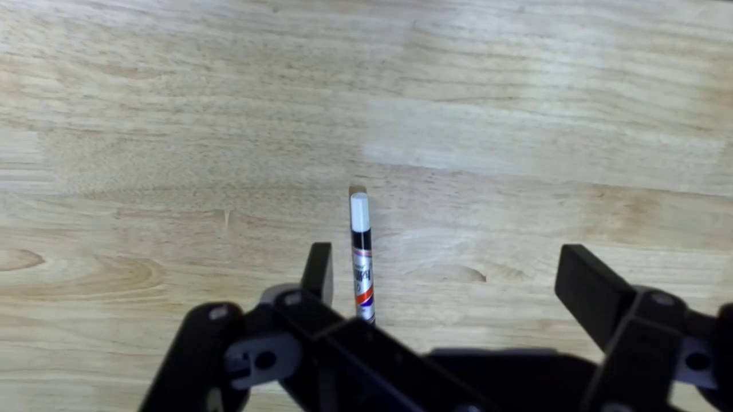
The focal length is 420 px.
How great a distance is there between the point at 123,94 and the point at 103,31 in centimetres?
4.0

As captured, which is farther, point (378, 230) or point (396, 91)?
point (378, 230)

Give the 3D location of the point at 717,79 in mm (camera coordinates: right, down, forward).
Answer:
(251, -93, 303)

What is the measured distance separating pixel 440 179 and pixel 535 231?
97mm

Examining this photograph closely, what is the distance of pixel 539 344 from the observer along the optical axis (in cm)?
41.0

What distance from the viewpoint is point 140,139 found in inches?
12.00

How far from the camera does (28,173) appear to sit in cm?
31.2

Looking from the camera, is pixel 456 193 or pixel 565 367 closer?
pixel 565 367

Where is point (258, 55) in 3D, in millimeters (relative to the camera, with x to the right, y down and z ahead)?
(-74, -103, 284)

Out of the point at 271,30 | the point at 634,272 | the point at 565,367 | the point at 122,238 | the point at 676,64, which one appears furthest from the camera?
the point at 634,272

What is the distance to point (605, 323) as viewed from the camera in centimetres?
12.9

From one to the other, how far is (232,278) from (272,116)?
0.148 metres

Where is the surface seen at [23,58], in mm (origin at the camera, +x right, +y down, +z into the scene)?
(-228, -99, 278)

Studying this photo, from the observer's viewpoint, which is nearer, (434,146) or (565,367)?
(565,367)

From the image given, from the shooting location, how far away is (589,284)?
13.7cm

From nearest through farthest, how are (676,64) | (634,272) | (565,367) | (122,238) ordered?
(565,367)
(676,64)
(122,238)
(634,272)

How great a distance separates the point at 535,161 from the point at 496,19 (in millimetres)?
111

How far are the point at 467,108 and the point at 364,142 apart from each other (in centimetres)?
7.9

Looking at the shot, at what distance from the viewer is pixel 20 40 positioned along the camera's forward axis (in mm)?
274

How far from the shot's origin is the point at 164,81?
28.8cm

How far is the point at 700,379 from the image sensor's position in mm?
114

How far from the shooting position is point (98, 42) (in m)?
0.276

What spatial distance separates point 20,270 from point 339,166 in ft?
0.918
